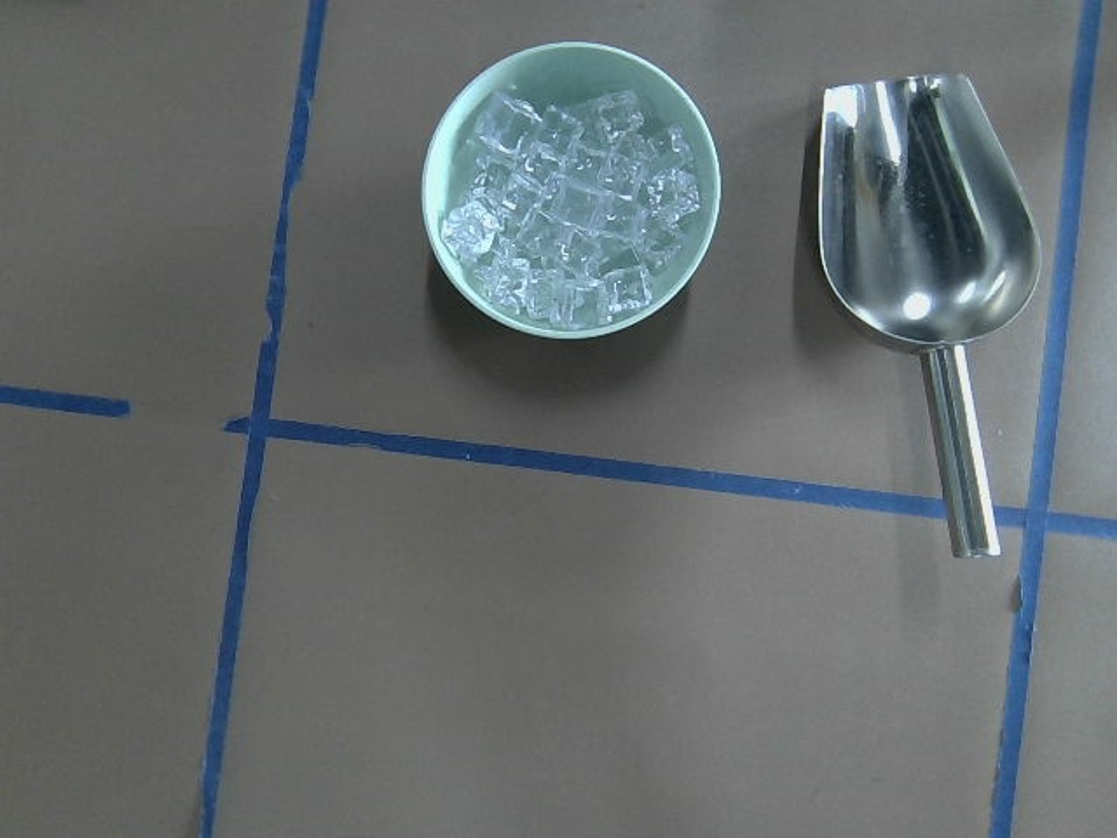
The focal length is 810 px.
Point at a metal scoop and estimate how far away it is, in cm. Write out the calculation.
Location: (929, 240)
Endpoints: (877, 335), (1037, 275)
Apparent span = √((1037 − 877)² + (335 − 275)²) = 171 px
True span ≈ 7.6 cm
Depth = focal length × true span ÷ apparent span = 810 × 7.6 ÷ 171 = 36.0 cm
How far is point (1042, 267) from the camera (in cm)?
40.8
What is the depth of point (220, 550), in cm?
42.9
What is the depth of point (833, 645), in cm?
40.8
